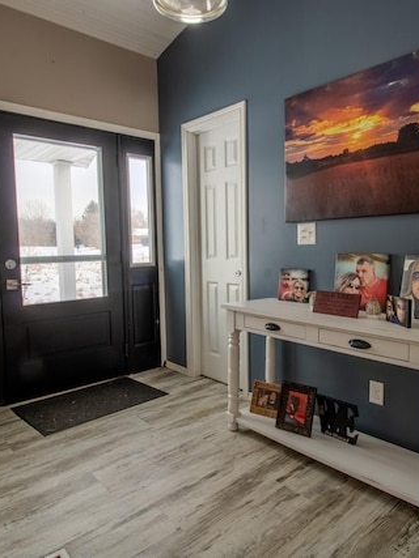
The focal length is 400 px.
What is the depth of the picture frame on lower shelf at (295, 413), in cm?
226.8
